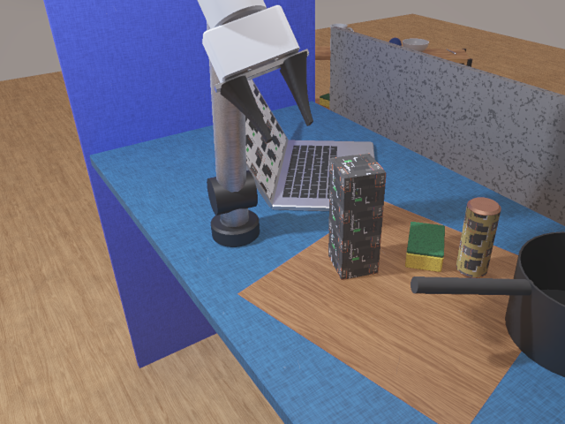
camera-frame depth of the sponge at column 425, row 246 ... 89.4 centimetres
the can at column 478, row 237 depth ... 82.8 centimetres
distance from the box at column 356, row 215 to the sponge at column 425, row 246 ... 16.2 centimetres
